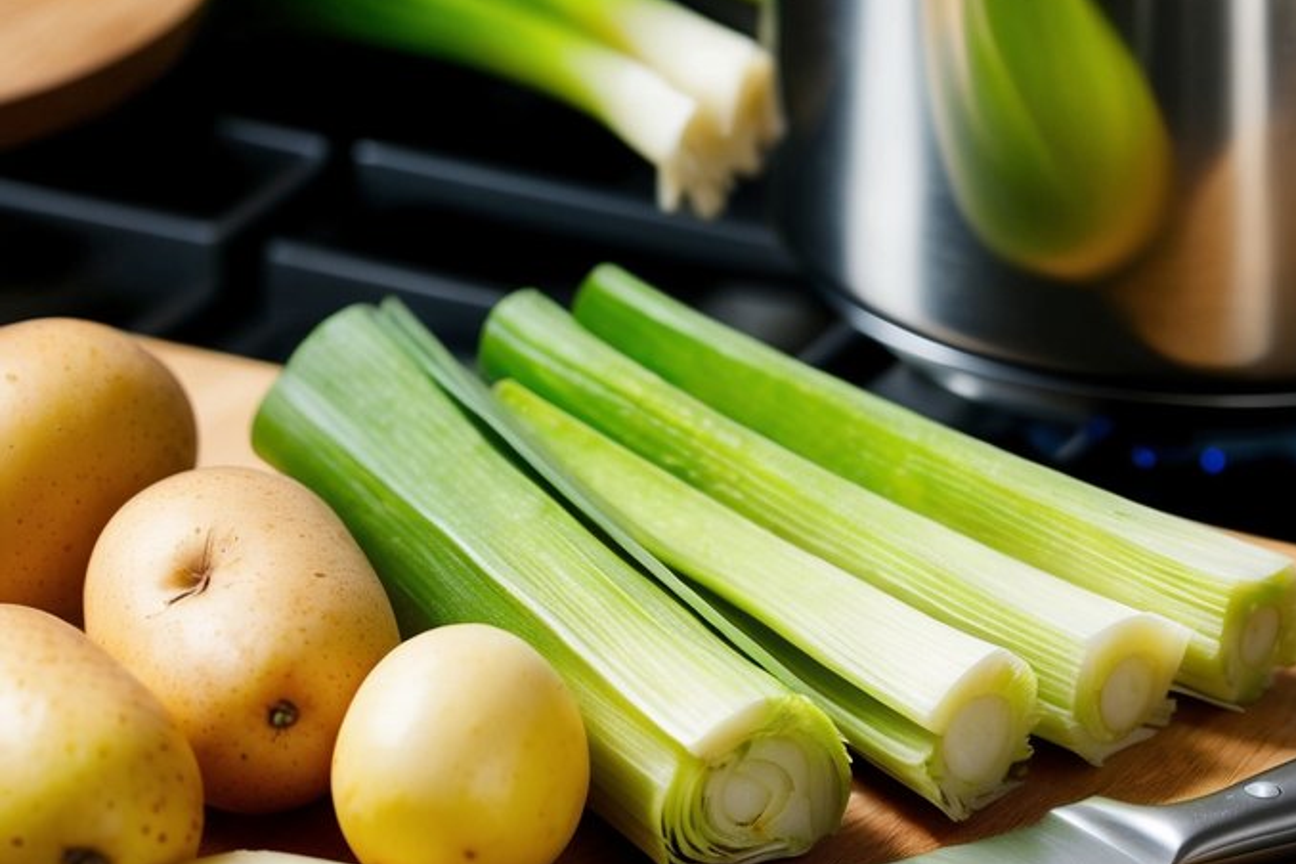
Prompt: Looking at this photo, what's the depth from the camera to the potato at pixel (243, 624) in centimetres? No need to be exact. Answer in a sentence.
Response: It's roughly 109 centimeters from the lens.

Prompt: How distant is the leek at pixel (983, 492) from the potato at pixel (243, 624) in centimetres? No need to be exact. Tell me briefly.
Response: Straight line: 20 centimeters.

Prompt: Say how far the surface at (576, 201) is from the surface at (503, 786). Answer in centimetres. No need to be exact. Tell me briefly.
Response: 38 centimeters or so.

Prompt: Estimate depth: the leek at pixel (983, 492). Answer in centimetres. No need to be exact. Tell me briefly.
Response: 118 centimeters from the camera.

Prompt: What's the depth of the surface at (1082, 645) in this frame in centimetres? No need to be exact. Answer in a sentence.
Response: The depth is 111 centimeters.

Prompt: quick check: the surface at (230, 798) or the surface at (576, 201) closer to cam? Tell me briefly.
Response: The surface at (230, 798), by the look of it.

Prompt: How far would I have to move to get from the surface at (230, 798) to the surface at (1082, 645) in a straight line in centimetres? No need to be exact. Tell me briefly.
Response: Just about 20 centimeters.

